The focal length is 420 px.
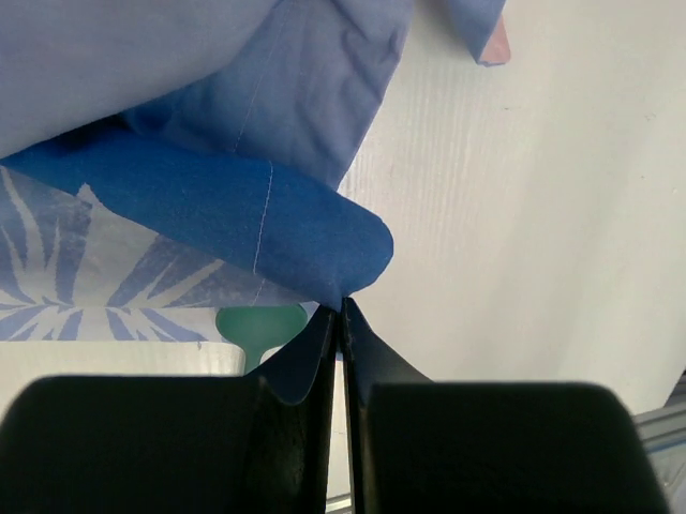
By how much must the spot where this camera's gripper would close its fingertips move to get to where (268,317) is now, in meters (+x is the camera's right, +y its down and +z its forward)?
(-0.034, 0.011, 0.053)

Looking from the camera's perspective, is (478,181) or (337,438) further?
(478,181)

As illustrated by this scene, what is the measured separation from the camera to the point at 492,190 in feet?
0.719

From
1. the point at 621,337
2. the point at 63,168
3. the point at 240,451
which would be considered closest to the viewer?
the point at 240,451

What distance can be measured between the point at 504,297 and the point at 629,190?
98 millimetres

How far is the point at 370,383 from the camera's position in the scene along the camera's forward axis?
75 millimetres

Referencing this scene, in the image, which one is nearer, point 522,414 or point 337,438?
point 522,414

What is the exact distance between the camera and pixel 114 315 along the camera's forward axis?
180 mm

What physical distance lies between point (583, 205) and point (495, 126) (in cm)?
8.6

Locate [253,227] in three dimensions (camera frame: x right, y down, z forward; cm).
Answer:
(-3.1, -1.0, 14.5)

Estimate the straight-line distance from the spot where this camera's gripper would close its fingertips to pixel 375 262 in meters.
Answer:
0.022

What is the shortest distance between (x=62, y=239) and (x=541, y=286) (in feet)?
0.845

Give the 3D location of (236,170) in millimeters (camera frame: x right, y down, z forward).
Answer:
(-39, -31, 150)

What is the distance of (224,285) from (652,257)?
0.287 metres

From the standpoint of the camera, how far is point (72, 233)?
0.156 meters

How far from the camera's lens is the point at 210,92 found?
0.506 feet

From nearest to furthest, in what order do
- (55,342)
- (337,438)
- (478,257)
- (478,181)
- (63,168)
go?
(337,438) < (63,168) < (55,342) < (478,181) < (478,257)

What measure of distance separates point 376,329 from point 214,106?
14.4 centimetres

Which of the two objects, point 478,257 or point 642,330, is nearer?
point 478,257

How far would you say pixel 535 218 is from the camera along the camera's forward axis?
0.238m

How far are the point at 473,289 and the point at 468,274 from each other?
0.47 inches

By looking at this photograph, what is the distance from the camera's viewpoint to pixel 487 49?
18.0 centimetres

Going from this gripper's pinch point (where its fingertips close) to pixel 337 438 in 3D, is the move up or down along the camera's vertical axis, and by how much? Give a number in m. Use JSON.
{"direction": "down", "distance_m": 0.022}

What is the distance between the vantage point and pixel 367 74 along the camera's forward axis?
0.546 feet

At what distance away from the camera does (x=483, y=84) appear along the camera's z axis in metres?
0.190

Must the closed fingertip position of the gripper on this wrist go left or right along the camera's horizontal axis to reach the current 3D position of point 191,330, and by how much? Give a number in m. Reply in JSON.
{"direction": "left", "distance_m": 0.069}

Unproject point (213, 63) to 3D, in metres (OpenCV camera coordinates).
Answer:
(-0.046, -0.068, 0.147)
